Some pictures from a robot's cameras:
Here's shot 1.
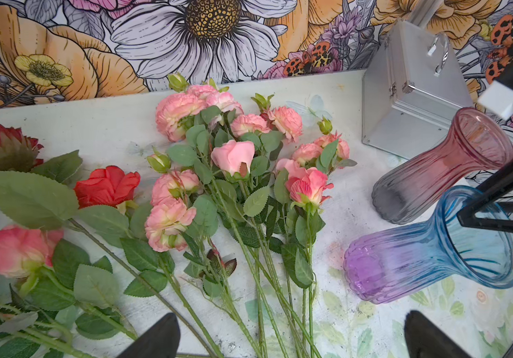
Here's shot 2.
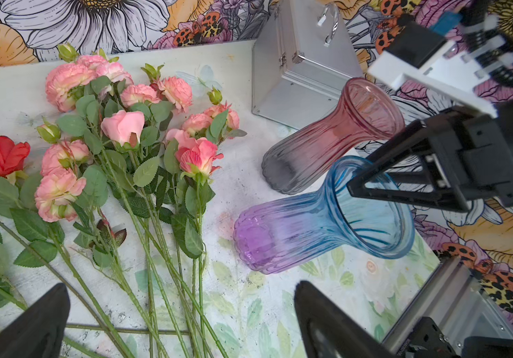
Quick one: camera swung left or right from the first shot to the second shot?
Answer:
right
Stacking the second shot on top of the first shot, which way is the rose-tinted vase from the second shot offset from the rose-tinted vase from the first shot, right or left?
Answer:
left
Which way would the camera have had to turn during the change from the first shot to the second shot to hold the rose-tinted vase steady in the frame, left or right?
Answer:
left
